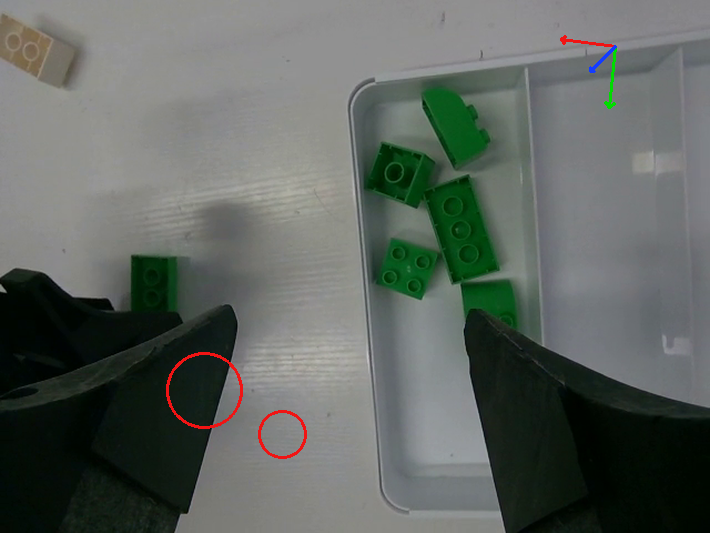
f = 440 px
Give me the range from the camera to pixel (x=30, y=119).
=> Roughly 13.2 in.
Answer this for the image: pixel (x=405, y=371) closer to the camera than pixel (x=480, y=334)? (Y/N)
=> N
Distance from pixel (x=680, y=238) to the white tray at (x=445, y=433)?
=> It comes to 7.5 in.
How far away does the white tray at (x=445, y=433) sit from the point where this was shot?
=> Roughly 11.8 in.
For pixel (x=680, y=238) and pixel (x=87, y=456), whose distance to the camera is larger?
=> Pixel (x=680, y=238) is farther.
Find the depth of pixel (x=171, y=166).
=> About 12.6 in from the camera.
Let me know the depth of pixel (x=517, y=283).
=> I'd say 11.3 in.
